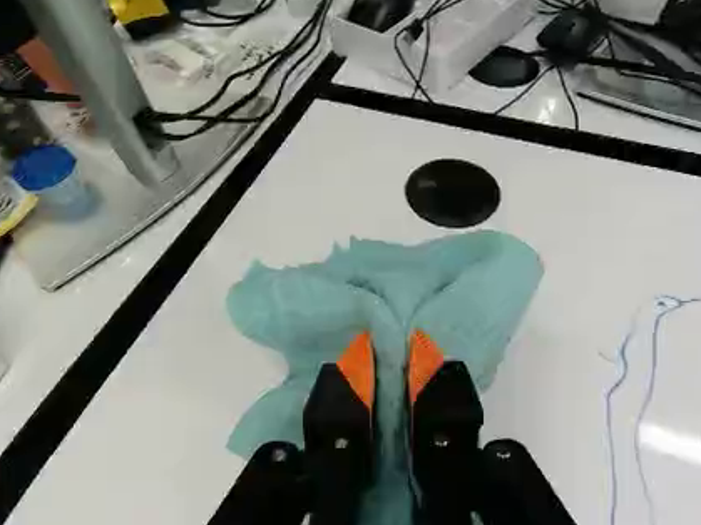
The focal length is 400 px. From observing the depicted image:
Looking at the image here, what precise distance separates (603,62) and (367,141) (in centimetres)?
28.1

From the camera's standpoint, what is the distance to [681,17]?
45.6 cm

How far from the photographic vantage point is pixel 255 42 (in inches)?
25.65

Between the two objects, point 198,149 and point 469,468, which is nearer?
point 469,468

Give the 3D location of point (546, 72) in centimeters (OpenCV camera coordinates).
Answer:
(23.2, -22.5, 45.9)

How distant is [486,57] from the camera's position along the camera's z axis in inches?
19.05

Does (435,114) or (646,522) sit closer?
(646,522)

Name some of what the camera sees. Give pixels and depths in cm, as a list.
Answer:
- blue-lidded jar (47, 174): 44.3 cm
- blue drawing (611, 442): 23.4 cm
- green towel (469, 285): 19.5 cm
- black disc (450, 193): 36.9 cm
- monitor stand (76, 35): 34.5 cm

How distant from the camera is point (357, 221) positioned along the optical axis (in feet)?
1.19

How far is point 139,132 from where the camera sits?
16.54 inches

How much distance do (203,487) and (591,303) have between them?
300 millimetres

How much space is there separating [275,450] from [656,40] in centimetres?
62.8

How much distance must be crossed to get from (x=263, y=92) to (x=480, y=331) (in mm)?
487

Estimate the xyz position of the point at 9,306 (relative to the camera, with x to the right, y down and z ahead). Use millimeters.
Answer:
(-320, 43, 404)

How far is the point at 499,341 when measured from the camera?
185 millimetres

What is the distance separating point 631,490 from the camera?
216 millimetres

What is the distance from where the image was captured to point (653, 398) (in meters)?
0.24

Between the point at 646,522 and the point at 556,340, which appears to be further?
the point at 556,340
